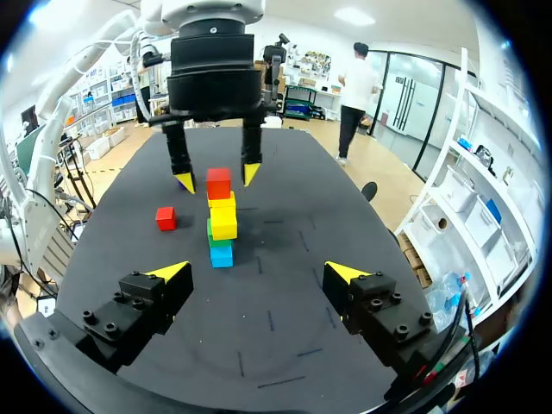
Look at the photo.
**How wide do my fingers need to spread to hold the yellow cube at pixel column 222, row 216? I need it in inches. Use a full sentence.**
The yellow cube at pixel column 222, row 216 has a width of 1 inch.

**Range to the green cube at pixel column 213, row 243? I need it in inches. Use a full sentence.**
The distance between the camera and the green cube at pixel column 213, row 243 comes out to 9 inches.

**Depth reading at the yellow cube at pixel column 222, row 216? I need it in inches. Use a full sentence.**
The estimated depth of the yellow cube at pixel column 222, row 216 from the camera is 9 inches.

